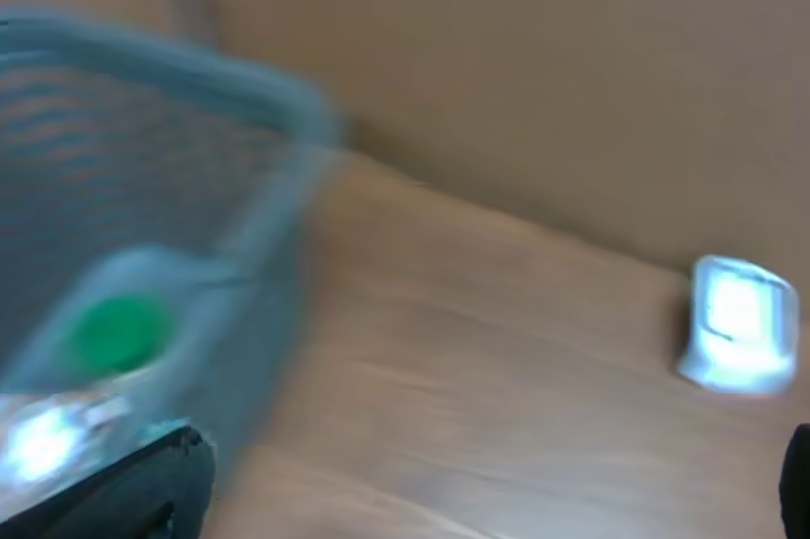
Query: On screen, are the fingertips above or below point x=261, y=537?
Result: above
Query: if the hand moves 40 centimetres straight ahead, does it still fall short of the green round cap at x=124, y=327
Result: nope
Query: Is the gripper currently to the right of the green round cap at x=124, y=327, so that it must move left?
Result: yep
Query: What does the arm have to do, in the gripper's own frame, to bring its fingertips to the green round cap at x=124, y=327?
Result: left 29.3 centimetres, down 16.1 centimetres and forward 29.7 centimetres
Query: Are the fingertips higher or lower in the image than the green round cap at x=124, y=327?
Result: lower
